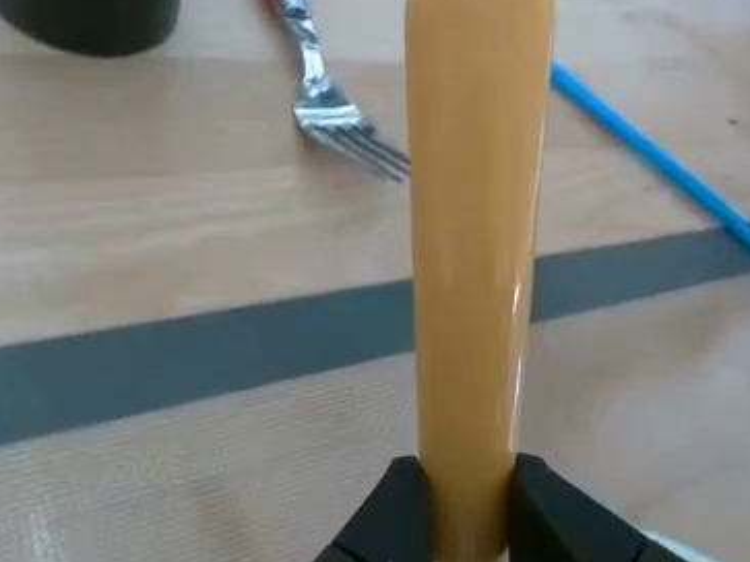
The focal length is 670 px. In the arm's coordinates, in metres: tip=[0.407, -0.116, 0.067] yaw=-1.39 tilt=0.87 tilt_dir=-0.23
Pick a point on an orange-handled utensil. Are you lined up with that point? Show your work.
Orange-handled utensil: pixel (472, 255)
Where the gripper would land if it went straight down: (461, 480)
Gap right in the picture: about -0.018 m
Gap up in the picture: about 0.018 m
Picture right, in the arm's axes = (cos(yaw), sin(yaw)) = (cos(-1.39), sin(-1.39)) = (0.180, -0.984)
Picture up, in the arm's axes = (-sin(yaw), cos(yaw)) = (0.984, 0.180)
Move = gap right * picture right + gap up * picture up = -0.018 * (0.180, -0.984) + 0.018 * (0.984, 0.180) = (0.014, 0.021) m
New position = tip + move = (0.407, -0.116) + (0.014, 0.021) = (0.421, -0.095) m
Distance to move = sqrt(0.014^2 + 0.021^2) = 0.025 m
Lined up (within 0.02 m)? 0.025 >= 0.02, so no
